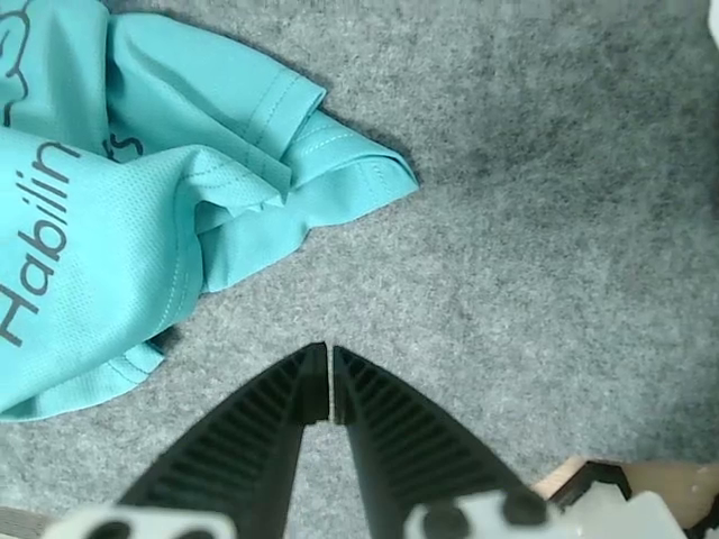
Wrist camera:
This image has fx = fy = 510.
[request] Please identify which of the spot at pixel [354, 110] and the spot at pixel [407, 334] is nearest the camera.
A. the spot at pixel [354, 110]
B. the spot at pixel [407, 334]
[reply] A
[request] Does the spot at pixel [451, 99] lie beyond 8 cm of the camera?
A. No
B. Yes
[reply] B
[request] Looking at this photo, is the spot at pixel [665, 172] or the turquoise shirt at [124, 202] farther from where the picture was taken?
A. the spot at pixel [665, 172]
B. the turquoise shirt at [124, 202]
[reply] A
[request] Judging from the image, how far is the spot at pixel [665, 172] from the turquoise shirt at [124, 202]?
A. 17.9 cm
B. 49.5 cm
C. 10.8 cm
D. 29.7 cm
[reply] A
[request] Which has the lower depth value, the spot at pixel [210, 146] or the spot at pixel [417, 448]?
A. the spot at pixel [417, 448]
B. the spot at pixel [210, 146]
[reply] A
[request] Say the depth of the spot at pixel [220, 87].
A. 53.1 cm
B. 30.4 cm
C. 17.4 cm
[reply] C
